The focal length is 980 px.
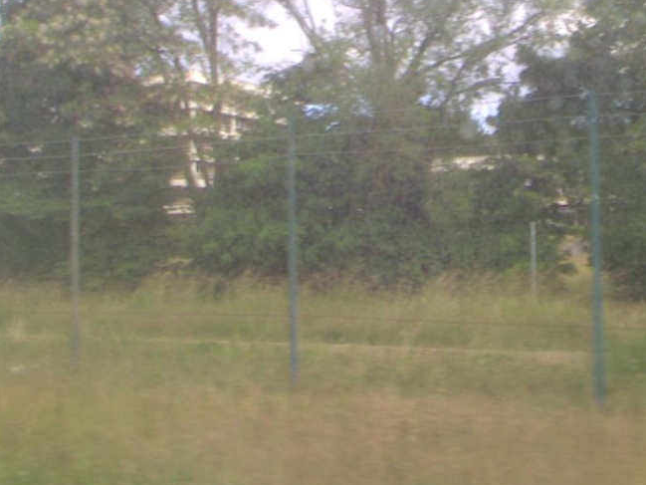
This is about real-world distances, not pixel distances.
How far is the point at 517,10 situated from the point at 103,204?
10982 mm

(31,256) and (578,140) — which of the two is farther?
(31,256)

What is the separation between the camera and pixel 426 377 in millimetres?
9221

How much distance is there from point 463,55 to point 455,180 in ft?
16.6

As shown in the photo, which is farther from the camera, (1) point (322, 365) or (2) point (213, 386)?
(1) point (322, 365)

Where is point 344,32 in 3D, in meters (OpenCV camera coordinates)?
(0.63, -5.60, 26.92)

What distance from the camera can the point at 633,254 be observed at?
62.4 feet

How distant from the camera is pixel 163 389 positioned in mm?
8370

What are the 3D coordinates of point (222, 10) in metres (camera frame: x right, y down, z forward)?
(-2.51, -5.64, 24.76)

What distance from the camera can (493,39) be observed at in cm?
2461

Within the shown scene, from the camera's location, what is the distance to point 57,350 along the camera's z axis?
11.7 m

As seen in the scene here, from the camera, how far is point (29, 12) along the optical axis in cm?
2351

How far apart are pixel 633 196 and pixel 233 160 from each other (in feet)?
30.6

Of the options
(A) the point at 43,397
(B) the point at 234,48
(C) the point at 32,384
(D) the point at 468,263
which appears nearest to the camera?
(A) the point at 43,397

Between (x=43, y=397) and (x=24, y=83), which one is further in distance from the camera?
(x=24, y=83)

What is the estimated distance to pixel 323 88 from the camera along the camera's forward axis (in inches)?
838

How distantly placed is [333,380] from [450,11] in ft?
51.8

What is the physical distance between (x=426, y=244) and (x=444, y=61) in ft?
14.0

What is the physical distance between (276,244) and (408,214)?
3578 mm

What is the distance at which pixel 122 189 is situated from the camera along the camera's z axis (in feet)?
86.4

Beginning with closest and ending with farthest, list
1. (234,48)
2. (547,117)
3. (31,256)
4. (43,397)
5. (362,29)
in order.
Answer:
(43,397) → (547,117) → (234,48) → (362,29) → (31,256)

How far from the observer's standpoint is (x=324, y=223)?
23196 millimetres

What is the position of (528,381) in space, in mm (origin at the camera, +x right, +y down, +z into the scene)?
(1882, 1222, 8846)
